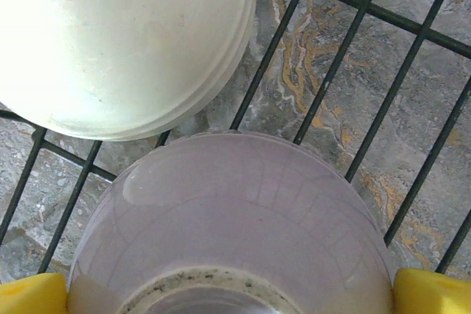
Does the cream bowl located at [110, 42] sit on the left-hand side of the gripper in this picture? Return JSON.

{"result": true}

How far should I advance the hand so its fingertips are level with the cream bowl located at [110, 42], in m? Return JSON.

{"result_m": 0.018}

